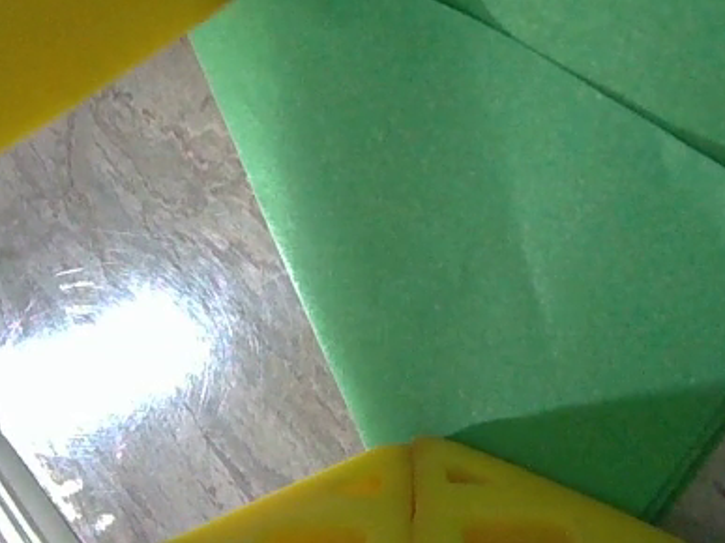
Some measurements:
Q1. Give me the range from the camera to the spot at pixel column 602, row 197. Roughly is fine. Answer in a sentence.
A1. The spot at pixel column 602, row 197 is at a depth of 6 cm.

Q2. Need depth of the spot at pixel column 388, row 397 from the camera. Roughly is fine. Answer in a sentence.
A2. The camera sees the spot at pixel column 388, row 397 at a depth of 9 cm.

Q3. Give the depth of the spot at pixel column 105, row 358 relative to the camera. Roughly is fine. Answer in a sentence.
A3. The spot at pixel column 105, row 358 is at a depth of 17 cm.

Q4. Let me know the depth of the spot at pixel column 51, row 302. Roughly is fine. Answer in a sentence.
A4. The distance between the lens and the spot at pixel column 51, row 302 is 18 cm.

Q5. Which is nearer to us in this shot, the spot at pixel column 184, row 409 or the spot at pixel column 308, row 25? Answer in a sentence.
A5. Out of the spot at pixel column 184, row 409 and the spot at pixel column 308, row 25, closest to the camera is the spot at pixel column 308, row 25.

